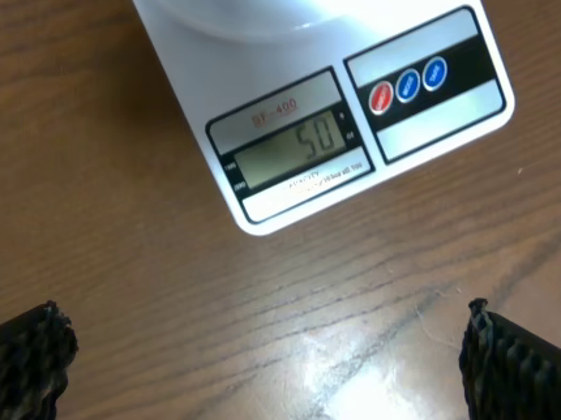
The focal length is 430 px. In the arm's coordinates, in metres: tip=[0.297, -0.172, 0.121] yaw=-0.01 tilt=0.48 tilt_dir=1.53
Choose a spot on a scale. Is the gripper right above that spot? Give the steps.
Scale: pixel (338, 76)
Going straight down, the gripper lands at: (265, 255)
Error right in the picture ≈ 0.034 m
Error up in the picture ≈ 0.088 m
Picture right, in the arm's axes = (cos(yaw), sin(yaw)) = (cos(-0.01), sin(-0.01)) = (1.000, -0.010)
Picture up, in the arm's axes = (-sin(yaw), cos(yaw)) = (0.010, 1.000)
Move = error right * picture right + error up * picture up = 0.034 * (1.000, -0.010) + 0.088 * (0.010, 1.000) = (0.035, 0.088) m
New position = tip + move = (0.297, -0.172) + (0.035, 0.088) = (0.332, -0.084) m
Length of the move = sqrt(0.035^2 + 0.088^2) = 0.095 m
Lined up (within 0.02 m)? 0.095 >= 0.02, so no
